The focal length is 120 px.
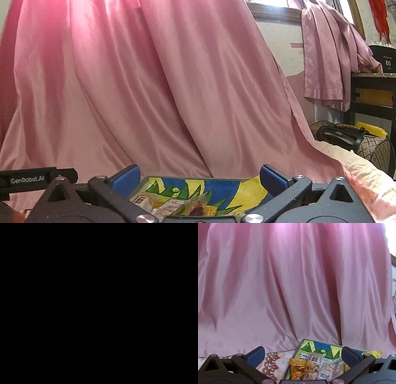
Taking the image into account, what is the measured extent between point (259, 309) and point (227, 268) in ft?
0.774

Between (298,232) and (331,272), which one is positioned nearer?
(298,232)

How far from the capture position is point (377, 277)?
1.591 ft

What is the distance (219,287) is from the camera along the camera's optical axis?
0.407 m

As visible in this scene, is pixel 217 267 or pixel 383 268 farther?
pixel 383 268

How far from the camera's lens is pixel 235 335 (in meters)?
0.434

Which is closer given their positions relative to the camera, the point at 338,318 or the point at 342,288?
the point at 342,288

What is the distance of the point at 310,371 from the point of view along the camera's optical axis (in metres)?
0.282

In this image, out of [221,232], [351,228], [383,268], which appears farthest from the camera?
[383,268]

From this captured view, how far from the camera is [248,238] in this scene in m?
0.463

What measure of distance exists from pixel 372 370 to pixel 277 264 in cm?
42.3

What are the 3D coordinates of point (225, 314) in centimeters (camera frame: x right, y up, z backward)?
(-31.1, -3.9, -45.1)

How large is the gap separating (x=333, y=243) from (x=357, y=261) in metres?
0.125

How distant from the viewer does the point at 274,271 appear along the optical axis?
0.440m

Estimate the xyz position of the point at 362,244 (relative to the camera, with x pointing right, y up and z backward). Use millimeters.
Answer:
(304, 289, -458)

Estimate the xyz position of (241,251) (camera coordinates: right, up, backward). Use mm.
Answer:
(-240, 233, -449)

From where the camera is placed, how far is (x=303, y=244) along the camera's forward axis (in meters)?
0.462

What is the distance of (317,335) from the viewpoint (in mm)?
541

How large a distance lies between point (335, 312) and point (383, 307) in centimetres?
26.4

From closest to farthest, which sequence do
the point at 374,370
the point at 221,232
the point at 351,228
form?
1. the point at 374,370
2. the point at 221,232
3. the point at 351,228

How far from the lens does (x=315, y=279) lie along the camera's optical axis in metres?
0.495

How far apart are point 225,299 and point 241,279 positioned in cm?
10.7

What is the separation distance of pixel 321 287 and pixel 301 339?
0.821 ft
